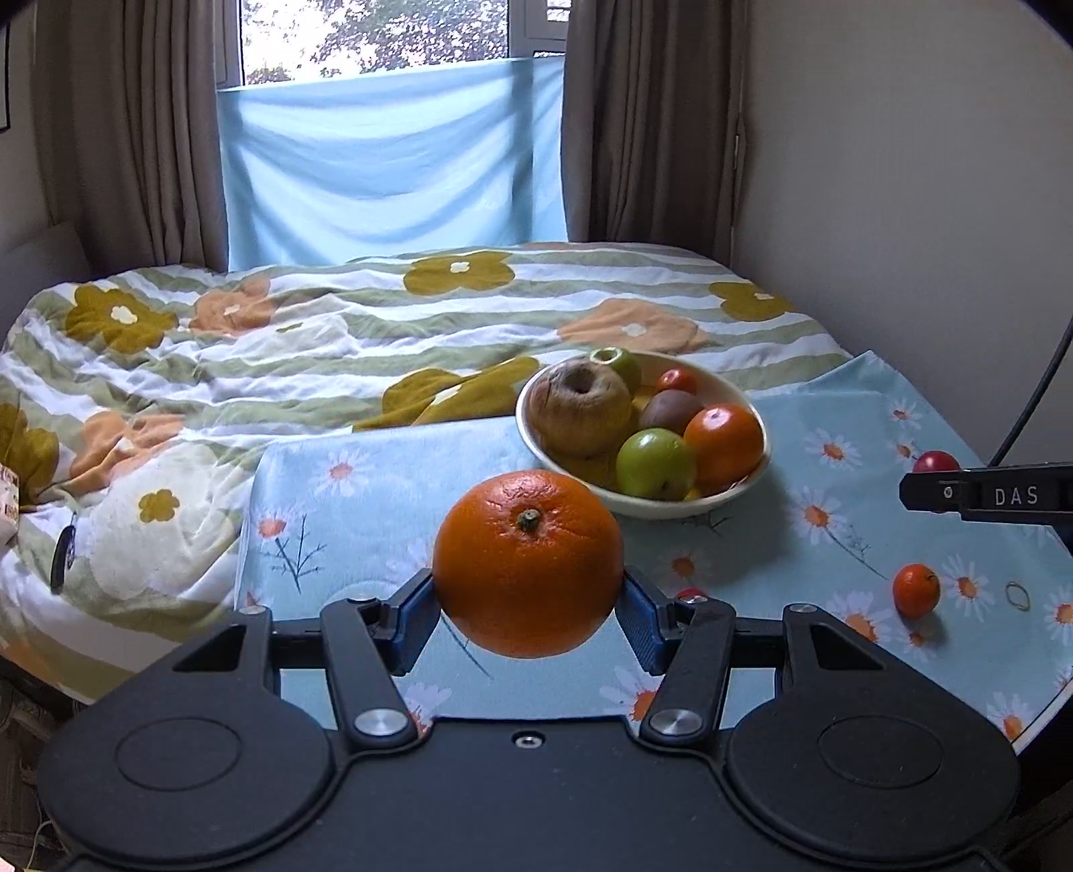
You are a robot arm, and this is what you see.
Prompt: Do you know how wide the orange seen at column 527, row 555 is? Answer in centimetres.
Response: Approximately 5.1cm.

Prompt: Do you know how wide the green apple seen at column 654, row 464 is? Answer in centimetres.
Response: Approximately 5.4cm.

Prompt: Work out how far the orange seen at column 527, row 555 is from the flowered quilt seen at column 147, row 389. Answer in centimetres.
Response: About 104.4cm.

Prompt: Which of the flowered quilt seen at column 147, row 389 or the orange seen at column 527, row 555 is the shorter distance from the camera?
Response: The orange, by the look of it.

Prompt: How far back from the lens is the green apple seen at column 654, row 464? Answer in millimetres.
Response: 315mm, roughly.

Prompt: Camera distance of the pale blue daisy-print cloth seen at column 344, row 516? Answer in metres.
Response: Depth: 0.343m.

